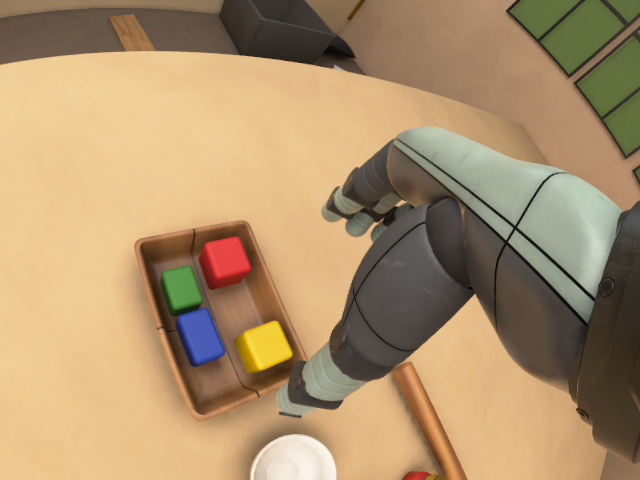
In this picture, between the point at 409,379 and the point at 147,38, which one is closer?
the point at 409,379

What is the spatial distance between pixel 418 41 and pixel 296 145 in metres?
2.859

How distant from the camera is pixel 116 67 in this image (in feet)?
1.623

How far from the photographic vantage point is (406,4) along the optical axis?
2.635m

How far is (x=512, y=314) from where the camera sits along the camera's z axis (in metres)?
0.065

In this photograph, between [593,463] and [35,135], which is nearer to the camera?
[35,135]

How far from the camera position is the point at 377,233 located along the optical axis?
0.816 feet

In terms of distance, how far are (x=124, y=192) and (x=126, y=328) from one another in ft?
0.639

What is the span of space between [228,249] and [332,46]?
301.8 centimetres

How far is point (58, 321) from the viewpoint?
29.1 centimetres

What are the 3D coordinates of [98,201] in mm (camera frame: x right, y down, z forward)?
(-307, -53, 382)

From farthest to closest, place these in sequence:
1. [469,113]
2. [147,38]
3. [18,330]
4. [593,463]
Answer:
[147,38], [469,113], [593,463], [18,330]

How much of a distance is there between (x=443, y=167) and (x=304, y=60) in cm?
289.8

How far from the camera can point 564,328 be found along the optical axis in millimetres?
52

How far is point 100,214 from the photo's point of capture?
377 millimetres

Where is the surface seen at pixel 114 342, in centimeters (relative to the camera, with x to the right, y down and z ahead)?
(-24.1, 12.0, 32.0)

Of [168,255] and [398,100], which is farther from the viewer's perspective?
[398,100]

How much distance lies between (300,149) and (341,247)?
219mm

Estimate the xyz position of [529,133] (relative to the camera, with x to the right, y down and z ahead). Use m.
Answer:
(1.675, -0.852, 2.161)

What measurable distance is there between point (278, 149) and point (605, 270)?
0.604 metres

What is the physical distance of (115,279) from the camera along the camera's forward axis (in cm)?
35.4

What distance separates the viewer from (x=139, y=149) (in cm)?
45.2

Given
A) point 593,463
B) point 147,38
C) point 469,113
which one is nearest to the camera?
point 593,463
